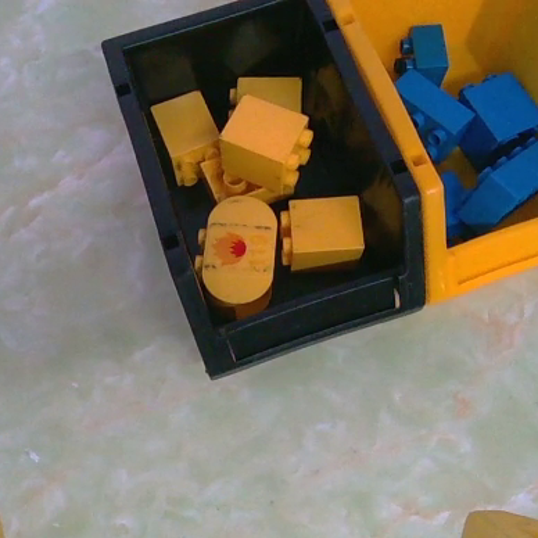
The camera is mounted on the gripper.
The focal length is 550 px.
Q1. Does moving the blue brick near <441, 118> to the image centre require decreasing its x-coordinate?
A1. Yes

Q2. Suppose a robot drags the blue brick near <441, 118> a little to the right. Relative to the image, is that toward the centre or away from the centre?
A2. Away from the centre

